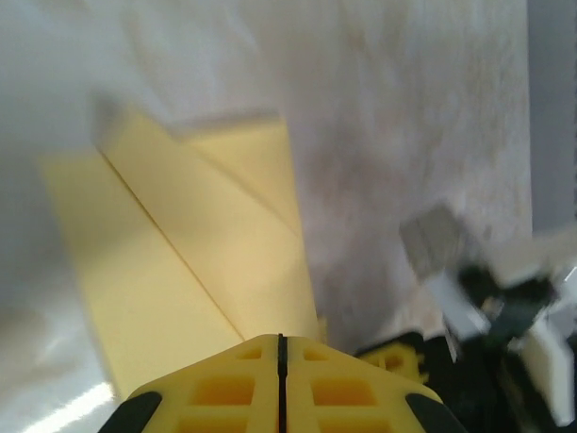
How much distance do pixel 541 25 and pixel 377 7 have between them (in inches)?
17.25

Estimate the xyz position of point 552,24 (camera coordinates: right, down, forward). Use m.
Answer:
(0.359, -0.260, 0.508)

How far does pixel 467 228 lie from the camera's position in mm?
135

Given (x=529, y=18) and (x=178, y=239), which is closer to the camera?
(x=178, y=239)

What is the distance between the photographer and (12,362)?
0.329ft

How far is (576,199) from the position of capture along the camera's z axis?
1.803 ft

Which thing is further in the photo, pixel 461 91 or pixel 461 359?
pixel 461 91

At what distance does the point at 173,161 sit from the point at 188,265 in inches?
1.52

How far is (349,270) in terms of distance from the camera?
0.698 ft

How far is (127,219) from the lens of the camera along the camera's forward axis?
12.2cm

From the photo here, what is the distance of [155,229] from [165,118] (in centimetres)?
3.9

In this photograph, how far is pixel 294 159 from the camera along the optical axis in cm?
17.7

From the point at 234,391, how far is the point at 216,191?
88 mm

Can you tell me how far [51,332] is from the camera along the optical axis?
0.350 ft

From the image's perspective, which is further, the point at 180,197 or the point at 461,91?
the point at 461,91

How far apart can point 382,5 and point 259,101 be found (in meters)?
0.124

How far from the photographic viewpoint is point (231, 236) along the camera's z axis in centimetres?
15.3

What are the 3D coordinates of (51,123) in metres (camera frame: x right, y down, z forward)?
(-0.068, -0.027, 0.105)

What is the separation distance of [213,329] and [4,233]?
0.080 metres

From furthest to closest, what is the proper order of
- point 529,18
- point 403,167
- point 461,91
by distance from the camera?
point 529,18
point 461,91
point 403,167

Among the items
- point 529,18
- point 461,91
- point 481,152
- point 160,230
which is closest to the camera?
point 160,230

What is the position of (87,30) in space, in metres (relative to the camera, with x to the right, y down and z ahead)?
(-0.061, -0.056, 0.111)

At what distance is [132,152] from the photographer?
0.400ft
